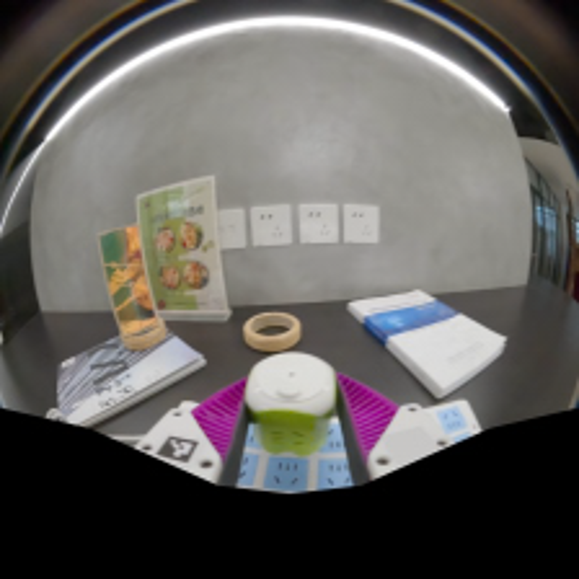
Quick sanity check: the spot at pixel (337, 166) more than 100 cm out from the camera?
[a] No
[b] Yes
[a] No
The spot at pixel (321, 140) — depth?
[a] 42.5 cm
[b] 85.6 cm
[a] 42.5 cm
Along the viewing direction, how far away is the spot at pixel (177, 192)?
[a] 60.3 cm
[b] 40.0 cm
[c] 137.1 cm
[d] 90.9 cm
[b] 40.0 cm
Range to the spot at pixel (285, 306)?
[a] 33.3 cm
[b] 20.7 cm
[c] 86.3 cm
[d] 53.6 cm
[d] 53.6 cm
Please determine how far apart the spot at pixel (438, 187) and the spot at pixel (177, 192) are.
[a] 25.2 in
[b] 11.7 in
[a] 25.2 in
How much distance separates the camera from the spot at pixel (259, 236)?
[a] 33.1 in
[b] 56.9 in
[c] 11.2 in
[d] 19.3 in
[d] 19.3 in
